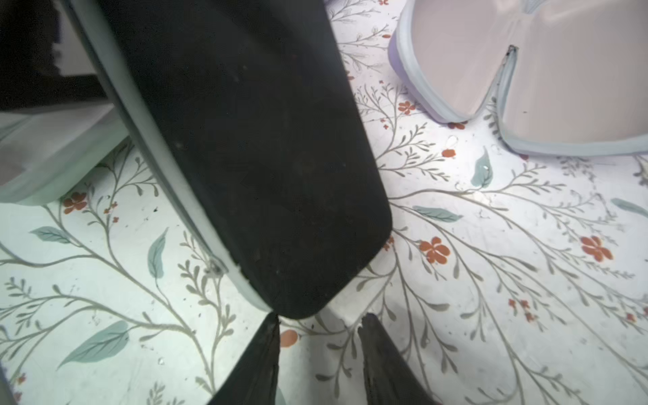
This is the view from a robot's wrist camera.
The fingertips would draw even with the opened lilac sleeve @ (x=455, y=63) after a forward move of 14.2 cm.
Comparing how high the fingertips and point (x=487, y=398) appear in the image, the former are higher.
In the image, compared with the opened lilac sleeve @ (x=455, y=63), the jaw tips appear lower.
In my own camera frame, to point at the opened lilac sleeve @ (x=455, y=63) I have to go up.
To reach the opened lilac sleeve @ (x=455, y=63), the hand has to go right.
